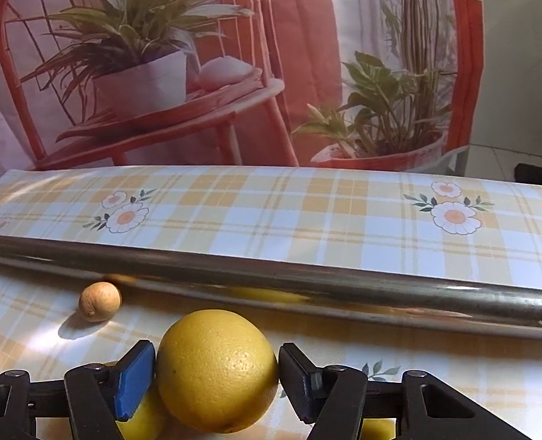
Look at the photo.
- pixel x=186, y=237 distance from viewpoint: 27 centimeters
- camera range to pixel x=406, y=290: 17 centimeters
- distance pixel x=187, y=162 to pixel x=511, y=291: 53 centimeters
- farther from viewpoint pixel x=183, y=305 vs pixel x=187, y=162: pixel x=187, y=162
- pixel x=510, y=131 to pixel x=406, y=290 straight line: 120 centimeters
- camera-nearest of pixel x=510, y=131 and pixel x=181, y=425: pixel x=181, y=425
